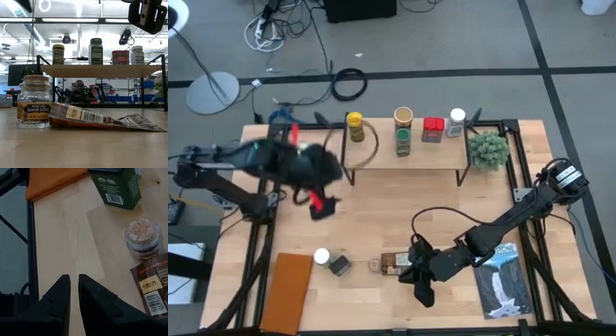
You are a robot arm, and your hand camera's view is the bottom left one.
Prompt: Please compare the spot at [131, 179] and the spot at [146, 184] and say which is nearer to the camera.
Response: the spot at [131, 179]

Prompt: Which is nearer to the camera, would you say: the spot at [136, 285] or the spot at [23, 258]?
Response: the spot at [136, 285]

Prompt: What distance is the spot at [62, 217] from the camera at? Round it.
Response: 35 cm

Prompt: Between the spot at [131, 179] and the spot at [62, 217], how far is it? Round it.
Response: 15 cm

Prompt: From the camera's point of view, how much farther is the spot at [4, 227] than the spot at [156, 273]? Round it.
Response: 154 cm

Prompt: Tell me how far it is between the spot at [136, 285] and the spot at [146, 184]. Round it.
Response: 18 cm

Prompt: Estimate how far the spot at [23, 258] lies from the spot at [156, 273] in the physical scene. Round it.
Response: 135 cm

